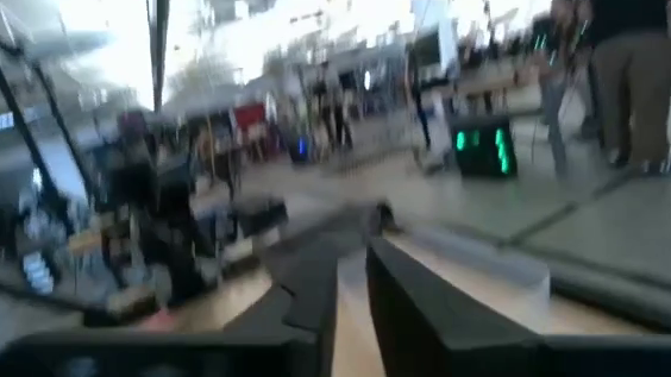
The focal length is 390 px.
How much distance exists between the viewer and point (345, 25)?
15.200 ft

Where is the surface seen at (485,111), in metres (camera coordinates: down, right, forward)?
(-0.733, 1.420, 3.715)

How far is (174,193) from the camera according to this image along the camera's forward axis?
545mm

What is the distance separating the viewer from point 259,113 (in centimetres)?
466.0

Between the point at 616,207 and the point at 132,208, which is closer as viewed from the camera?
the point at 132,208

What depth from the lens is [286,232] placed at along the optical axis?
755mm

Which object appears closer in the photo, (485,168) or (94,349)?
(94,349)

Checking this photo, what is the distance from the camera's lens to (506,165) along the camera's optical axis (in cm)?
348.8

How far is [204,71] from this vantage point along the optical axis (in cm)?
430.6

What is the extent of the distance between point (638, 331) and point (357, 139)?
15.457 ft

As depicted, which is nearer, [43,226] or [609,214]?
[43,226]

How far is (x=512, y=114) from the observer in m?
3.38

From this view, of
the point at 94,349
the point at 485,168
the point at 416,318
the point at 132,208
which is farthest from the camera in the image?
the point at 485,168

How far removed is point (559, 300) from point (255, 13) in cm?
467.7

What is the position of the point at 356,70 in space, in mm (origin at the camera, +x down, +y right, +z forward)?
(-1457, 253, 4786)

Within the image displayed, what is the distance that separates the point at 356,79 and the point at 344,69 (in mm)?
189

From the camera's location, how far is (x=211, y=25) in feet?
13.93

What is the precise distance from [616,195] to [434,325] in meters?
3.05

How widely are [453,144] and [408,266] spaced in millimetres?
3928

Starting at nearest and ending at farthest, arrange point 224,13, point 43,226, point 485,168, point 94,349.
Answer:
point 94,349, point 43,226, point 485,168, point 224,13

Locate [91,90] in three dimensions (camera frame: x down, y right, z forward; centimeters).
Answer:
(-96.2, -241.0, 366.9)

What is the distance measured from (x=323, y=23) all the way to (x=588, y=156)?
3114mm

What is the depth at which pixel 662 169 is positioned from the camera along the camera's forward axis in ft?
8.85
